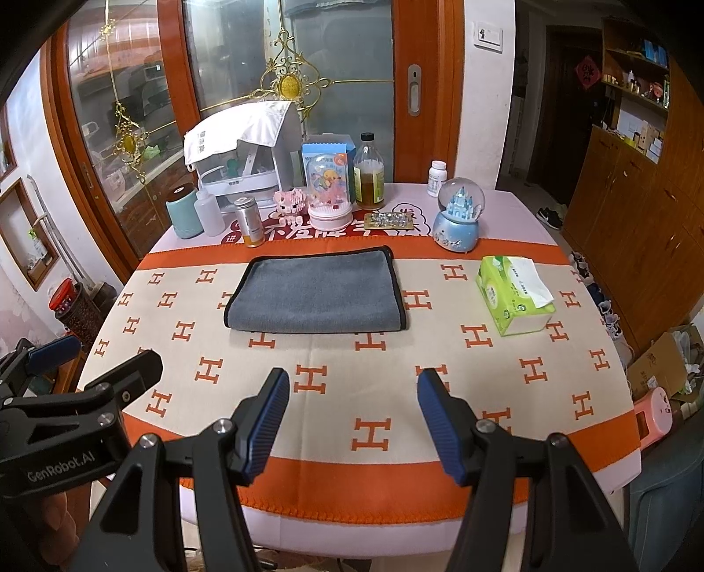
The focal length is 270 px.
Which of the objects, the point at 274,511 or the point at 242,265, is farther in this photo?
the point at 242,265

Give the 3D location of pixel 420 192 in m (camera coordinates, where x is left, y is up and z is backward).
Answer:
(-0.196, 0.321, -0.724)

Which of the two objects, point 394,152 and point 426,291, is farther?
point 394,152

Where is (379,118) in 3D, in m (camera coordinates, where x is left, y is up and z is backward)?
(-0.077, 0.545, -0.661)

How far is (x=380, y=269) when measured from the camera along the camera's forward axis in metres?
0.48

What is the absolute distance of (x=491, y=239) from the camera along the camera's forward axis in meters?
0.57

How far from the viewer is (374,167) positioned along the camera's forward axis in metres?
0.58

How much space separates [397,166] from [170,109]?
2.740ft

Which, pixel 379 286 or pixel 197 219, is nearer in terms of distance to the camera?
pixel 379 286

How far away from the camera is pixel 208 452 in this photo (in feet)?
0.22

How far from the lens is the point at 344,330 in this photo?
41.1cm

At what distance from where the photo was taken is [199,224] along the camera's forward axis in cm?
63.7

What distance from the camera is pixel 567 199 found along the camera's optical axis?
2.06m

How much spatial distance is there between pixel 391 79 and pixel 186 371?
33.64 inches

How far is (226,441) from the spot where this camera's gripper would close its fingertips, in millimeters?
70

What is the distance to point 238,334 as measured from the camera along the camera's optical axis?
1.405 ft

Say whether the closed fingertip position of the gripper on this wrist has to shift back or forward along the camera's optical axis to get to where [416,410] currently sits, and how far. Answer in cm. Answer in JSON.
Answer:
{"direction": "forward", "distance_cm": 20.4}

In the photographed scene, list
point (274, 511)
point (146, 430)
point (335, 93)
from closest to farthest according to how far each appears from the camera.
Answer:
1. point (274, 511)
2. point (146, 430)
3. point (335, 93)

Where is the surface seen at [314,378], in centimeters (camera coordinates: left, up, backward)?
(5.5, -10.8, -37.2)

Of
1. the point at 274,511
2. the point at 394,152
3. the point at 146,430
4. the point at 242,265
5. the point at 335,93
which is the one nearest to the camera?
the point at 274,511

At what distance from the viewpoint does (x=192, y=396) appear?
35.2cm

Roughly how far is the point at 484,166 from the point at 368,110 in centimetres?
40.2

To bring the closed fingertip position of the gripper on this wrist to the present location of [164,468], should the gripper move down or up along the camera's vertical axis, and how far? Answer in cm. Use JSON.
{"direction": "down", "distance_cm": 1.9}

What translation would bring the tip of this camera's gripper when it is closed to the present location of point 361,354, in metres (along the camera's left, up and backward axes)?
(-0.011, -0.040, -0.266)

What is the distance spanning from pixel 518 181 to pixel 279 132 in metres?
3.15

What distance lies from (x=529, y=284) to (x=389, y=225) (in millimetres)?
343

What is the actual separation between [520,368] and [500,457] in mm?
368
